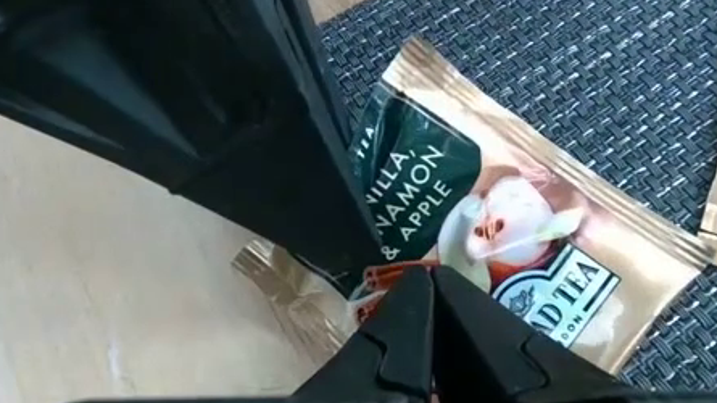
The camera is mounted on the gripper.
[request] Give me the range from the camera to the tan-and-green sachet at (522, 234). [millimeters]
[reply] Looks like 112 millimeters.
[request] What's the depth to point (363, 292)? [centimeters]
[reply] Somewhere near 11.5 centimeters.
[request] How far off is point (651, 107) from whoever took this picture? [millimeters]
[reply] Around 120 millimeters.
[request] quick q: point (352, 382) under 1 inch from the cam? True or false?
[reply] false
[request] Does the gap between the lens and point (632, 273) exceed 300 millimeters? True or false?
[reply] false
